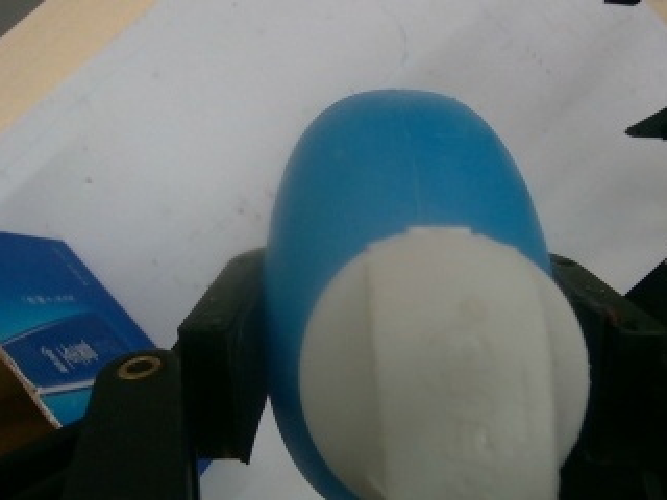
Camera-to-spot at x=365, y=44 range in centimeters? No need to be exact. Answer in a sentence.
Along the camera's viewing axis, the spot at x=365, y=44 is 43 centimetres out.
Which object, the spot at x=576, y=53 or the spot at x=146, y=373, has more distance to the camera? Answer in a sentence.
Between the spot at x=576, y=53 and the spot at x=146, y=373, the greater distance from the camera belongs to the spot at x=576, y=53.
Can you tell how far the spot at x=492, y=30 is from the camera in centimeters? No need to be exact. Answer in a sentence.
In this image, the depth of the spot at x=492, y=30 is roughly 42 centimetres.
